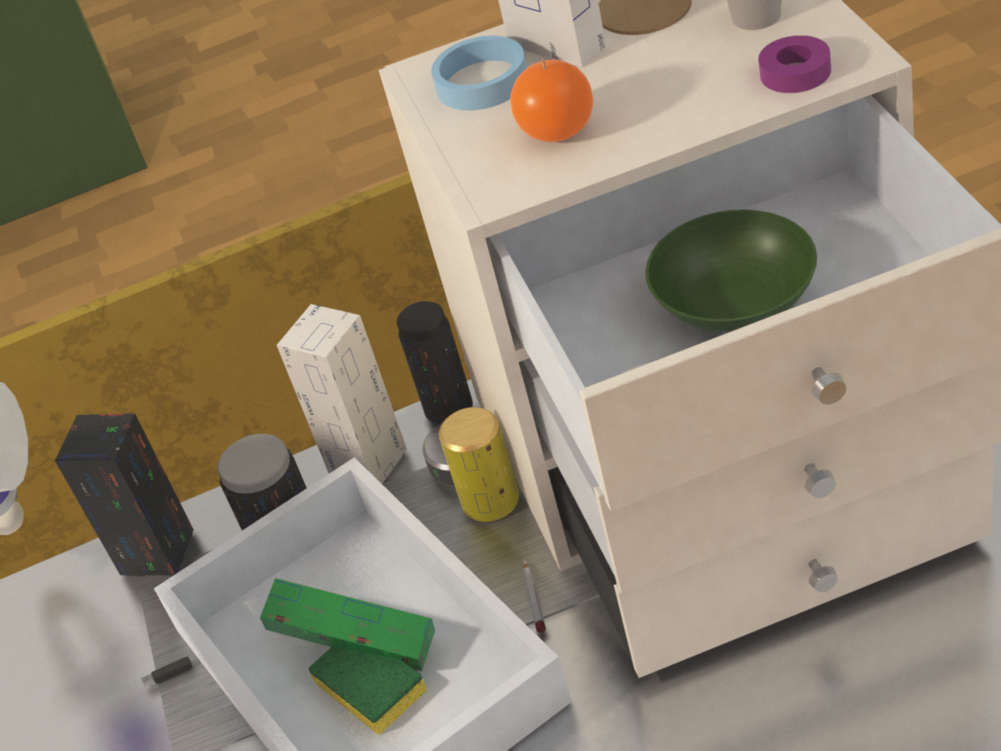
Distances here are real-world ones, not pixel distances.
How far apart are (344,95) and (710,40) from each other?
246.6cm

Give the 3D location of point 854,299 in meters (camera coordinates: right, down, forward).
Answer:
(0.280, -0.060, 1.270)

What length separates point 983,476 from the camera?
1.55m

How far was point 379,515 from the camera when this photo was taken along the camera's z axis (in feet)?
5.87

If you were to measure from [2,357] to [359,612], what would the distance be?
0.68 m

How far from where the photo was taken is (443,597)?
67.61 inches

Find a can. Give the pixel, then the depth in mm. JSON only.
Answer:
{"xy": [479, 464], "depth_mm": 1719}

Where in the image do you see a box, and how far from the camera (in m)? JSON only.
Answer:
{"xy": [342, 390], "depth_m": 1.751}

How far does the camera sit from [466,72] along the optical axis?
5.202 ft

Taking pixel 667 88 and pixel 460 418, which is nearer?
pixel 667 88

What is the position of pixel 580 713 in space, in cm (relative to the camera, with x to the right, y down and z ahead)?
(7.8, 33.3, 158.3)

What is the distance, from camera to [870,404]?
4.438ft

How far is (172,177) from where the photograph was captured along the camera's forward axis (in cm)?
380.1

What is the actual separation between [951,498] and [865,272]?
0.816ft

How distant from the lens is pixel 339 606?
165.2cm

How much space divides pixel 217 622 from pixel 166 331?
0.49 metres

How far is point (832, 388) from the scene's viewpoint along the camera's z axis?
1284mm

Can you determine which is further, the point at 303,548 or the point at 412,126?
the point at 303,548

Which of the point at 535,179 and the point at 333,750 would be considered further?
the point at 333,750
